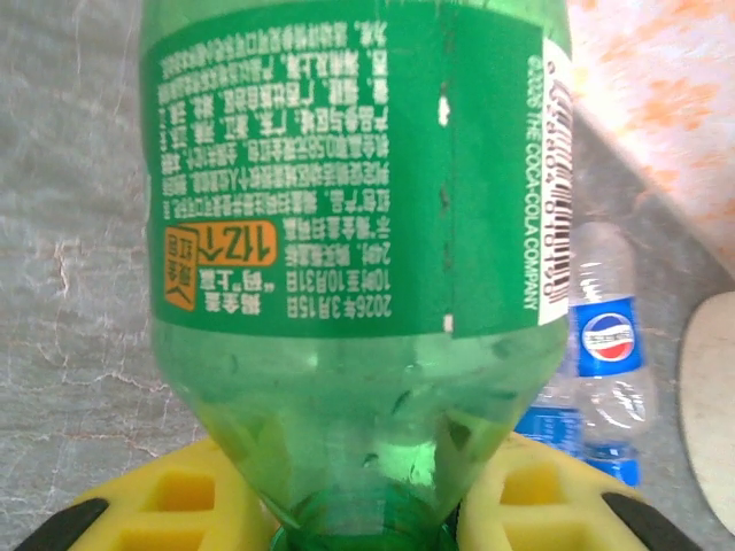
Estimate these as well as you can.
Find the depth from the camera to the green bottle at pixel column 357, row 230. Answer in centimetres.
About 5.5 cm.

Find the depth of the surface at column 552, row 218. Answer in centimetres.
About 6.5 cm.

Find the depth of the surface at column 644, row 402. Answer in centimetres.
About 25.8 cm.

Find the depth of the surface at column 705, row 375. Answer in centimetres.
About 35.5 cm.

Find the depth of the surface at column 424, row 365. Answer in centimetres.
About 5.6 cm.

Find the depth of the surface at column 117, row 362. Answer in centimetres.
About 18.1 cm.

